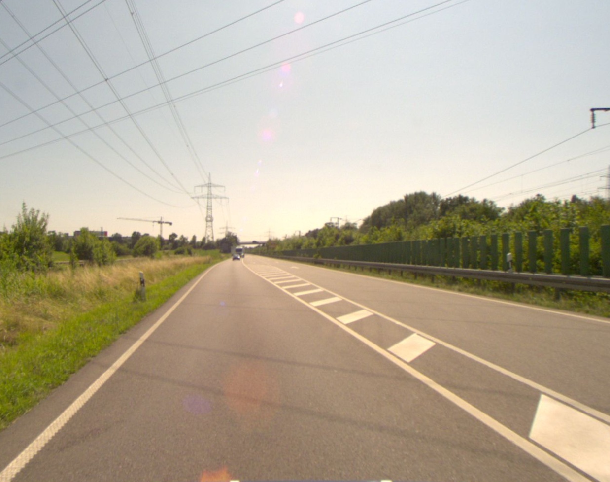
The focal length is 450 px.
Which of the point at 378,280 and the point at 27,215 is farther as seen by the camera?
the point at 27,215

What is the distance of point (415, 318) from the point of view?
1073 cm

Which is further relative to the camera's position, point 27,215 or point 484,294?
point 27,215

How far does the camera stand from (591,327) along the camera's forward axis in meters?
9.74

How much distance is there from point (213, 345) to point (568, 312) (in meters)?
8.46

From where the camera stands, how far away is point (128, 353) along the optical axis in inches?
282

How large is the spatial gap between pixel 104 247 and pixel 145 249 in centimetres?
2237

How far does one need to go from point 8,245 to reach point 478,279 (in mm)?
24899

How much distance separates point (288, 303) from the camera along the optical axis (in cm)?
1388

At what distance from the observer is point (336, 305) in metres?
13.3

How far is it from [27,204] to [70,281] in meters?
19.7

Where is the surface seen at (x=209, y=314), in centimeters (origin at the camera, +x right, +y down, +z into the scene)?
(-270, 199, 1187)

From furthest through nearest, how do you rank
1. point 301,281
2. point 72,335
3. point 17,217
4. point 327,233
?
point 327,233, point 17,217, point 301,281, point 72,335

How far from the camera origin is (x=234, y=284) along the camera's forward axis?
22474 millimetres

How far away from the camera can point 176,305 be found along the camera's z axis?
13.8m

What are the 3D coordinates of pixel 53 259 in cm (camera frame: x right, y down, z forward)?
(-1842, 134, 3001)

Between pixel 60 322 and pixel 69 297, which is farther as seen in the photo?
pixel 69 297

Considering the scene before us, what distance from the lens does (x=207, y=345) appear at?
7897 mm

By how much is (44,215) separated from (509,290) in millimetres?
28805

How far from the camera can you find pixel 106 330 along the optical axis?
8.77 m

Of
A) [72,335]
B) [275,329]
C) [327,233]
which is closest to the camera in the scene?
[72,335]

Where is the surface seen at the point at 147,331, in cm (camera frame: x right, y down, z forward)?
(-347, 195, 920)

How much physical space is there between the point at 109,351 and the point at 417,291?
12.6 m
